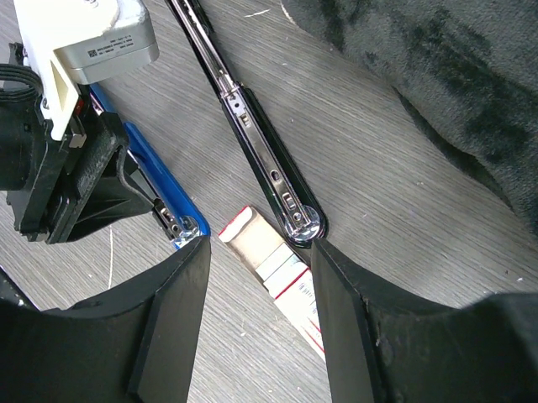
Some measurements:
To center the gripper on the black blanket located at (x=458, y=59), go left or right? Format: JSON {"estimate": "right"}
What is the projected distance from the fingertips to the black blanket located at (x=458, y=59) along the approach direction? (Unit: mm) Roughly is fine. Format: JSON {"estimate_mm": 60}
